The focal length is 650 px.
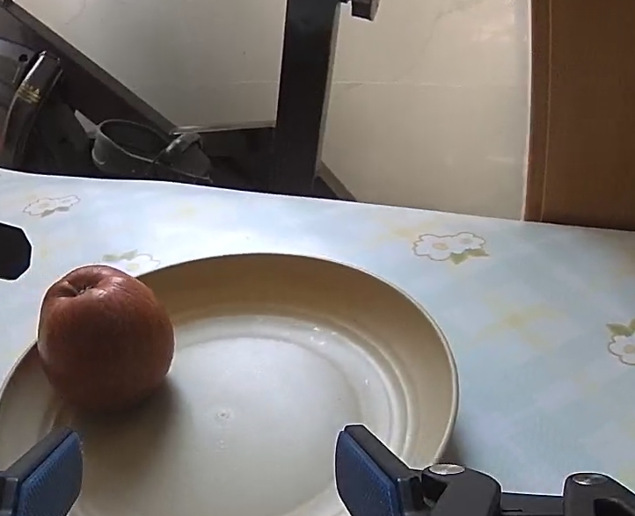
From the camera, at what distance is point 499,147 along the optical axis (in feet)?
3.536

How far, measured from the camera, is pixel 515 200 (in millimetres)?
1119

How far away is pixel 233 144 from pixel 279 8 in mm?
324

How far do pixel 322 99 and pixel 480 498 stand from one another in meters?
0.753

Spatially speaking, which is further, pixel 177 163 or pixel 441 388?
pixel 177 163

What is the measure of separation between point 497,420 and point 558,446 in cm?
3.0

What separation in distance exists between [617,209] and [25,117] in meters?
0.813

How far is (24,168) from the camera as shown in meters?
0.964

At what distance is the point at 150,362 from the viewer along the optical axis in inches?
10.74

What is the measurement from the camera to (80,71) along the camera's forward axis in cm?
88.6

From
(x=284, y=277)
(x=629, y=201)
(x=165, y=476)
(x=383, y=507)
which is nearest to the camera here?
(x=383, y=507)

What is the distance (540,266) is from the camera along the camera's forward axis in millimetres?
375

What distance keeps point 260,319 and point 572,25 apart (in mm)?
268

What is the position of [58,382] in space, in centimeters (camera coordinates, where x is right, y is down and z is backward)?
(-11.2, 5.5, -26.9)

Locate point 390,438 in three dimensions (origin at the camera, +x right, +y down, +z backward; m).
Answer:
(0.031, 0.073, -0.264)

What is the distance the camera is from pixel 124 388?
268 mm

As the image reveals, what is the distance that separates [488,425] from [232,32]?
97.7 centimetres

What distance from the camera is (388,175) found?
1.161 m

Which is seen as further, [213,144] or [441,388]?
[213,144]

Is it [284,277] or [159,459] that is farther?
[284,277]

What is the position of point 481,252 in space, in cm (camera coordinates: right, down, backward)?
(10.0, -0.4, -39.2)

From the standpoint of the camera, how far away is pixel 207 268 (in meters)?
0.347

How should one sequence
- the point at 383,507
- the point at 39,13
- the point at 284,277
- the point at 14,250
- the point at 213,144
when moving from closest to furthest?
1. the point at 383,507
2. the point at 14,250
3. the point at 284,277
4. the point at 213,144
5. the point at 39,13
